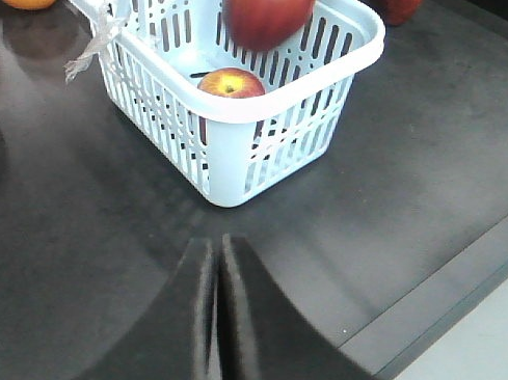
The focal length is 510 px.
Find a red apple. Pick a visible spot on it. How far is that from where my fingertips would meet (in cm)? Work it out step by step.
Where the fingertips would meet: at (215, 276), depth ≈ 12.0 cm
Red apple: at (262, 17), depth ≈ 44.2 cm
Forward = object depth - fingertip depth = 44.2 - 12.0 = 32.2 cm
Right of the fingertips ≈ 4.2 cm
Down from the fingertips ≈ -14.6 cm
Straight-line distance = √(forward² + right² + down²) = √(32.2² + 4.2² + (-14.6)²) = 35.6 cm
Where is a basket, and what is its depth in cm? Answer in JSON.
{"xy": [234, 148], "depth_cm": 40.6}
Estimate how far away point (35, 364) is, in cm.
37.3
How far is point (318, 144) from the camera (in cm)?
49.6
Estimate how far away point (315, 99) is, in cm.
44.7
